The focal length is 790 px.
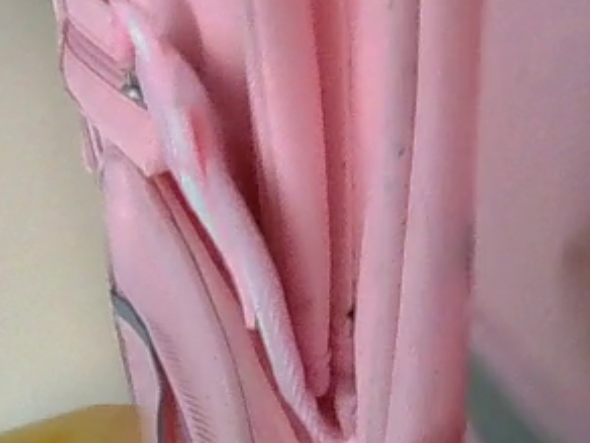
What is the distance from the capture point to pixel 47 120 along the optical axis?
0.711 m

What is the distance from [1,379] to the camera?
0.694 metres

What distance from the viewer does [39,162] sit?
70.7 centimetres

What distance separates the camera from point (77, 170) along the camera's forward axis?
0.719 m

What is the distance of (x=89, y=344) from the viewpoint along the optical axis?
2.363 ft

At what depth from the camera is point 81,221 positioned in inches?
28.34

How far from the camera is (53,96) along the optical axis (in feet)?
2.337

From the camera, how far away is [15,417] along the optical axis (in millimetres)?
697
